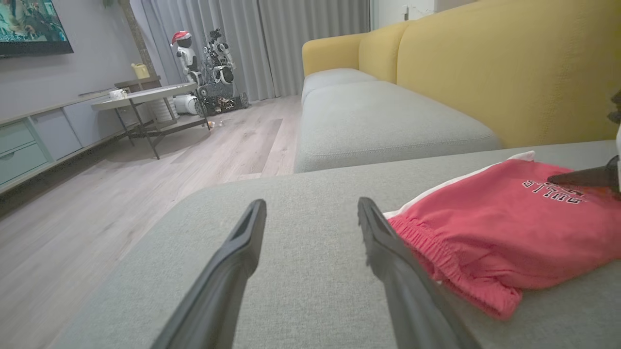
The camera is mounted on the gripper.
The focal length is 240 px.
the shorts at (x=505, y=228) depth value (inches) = 7.8
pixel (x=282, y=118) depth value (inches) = 93.9
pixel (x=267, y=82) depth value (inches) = 138.1
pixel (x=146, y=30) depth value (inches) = 121.7
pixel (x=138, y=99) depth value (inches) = 63.6
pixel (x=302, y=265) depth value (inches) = 10.0
